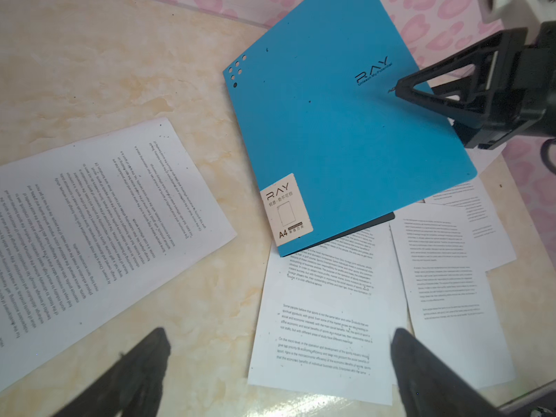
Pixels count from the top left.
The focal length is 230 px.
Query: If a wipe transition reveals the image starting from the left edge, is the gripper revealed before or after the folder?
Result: before
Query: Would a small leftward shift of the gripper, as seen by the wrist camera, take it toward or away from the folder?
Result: away from
